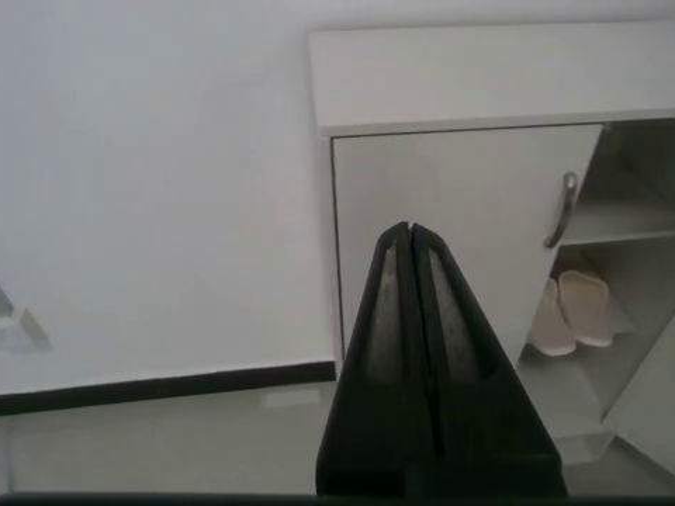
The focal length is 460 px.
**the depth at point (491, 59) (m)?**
0.478 m.

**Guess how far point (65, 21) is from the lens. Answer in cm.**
56.7 cm.

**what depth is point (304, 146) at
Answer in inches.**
27.2 in.

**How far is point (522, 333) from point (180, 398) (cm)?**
77.9 cm.

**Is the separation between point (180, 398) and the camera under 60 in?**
Yep.

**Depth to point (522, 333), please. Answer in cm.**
57.7 cm.

